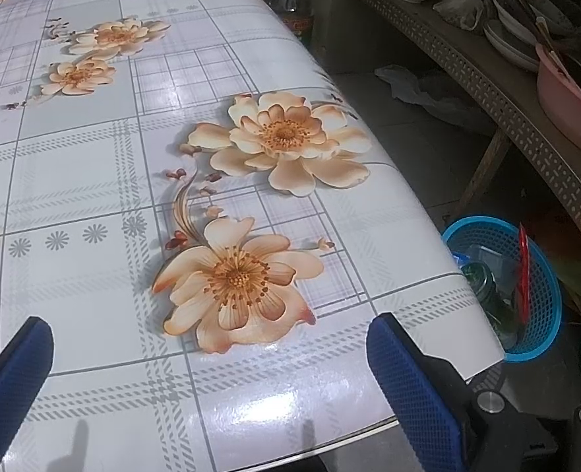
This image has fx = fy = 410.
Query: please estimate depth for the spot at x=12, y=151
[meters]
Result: Around 0.249 meters
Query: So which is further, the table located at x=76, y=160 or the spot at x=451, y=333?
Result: The table located at x=76, y=160
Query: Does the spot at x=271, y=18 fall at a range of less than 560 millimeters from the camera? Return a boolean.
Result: True
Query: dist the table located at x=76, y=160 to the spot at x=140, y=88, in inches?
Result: Around 3.8 inches
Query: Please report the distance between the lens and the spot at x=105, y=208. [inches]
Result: Around 9.1 inches
